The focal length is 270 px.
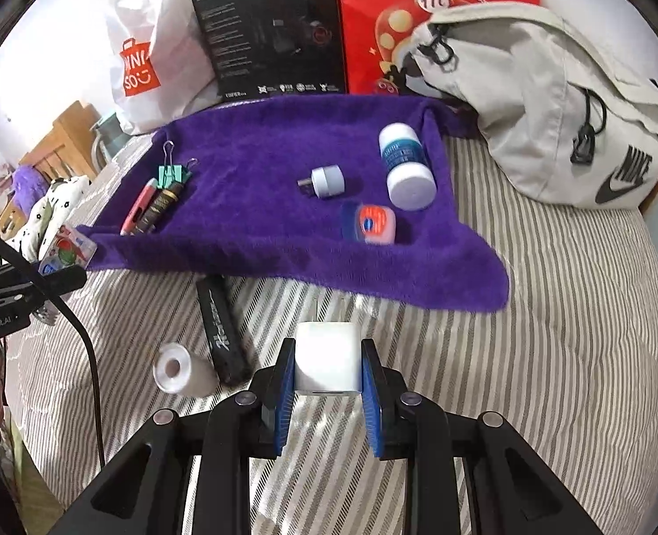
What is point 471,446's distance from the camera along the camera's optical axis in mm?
61

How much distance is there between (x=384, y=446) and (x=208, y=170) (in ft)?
0.96

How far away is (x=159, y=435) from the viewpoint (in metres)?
0.05

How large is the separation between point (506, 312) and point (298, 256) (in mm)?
141

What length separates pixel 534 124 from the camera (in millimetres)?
146

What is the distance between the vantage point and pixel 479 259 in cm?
14.2

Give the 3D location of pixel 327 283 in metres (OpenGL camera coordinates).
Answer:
(-0.001, -0.010, -0.172)

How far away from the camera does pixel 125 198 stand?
0.773 feet

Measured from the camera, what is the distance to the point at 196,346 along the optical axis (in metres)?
0.17

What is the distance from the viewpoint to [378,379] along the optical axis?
88 mm

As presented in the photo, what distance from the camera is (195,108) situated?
35.8 centimetres

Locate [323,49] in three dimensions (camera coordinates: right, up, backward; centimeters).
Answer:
(-0.7, 28.2, -26.8)

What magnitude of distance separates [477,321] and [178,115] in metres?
0.49

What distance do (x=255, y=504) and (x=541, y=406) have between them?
7.27 inches

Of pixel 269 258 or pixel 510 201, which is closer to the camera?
pixel 269 258

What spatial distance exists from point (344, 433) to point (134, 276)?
0.22 metres

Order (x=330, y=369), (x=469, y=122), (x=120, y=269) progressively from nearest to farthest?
(x=330, y=369)
(x=120, y=269)
(x=469, y=122)

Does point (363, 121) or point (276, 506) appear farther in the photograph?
point (363, 121)

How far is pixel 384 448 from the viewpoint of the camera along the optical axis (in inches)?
2.49

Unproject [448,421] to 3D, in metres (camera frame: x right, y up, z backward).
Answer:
(0.038, -0.048, -0.070)

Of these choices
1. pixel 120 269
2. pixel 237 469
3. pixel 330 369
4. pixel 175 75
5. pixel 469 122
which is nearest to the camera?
pixel 237 469

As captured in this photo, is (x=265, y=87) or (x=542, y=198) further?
(x=265, y=87)

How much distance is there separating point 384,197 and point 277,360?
0.16 m
